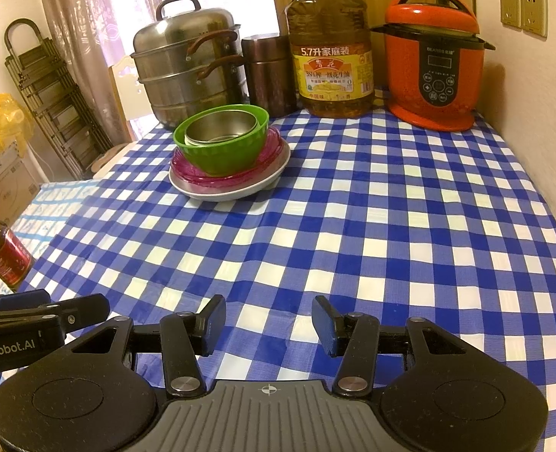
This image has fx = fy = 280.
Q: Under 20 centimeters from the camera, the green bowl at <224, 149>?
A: No
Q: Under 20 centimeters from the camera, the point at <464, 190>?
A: No
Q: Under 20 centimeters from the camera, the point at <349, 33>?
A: No
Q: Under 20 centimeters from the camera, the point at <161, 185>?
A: No
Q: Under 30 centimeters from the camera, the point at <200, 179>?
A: No
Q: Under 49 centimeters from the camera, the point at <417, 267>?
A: Yes
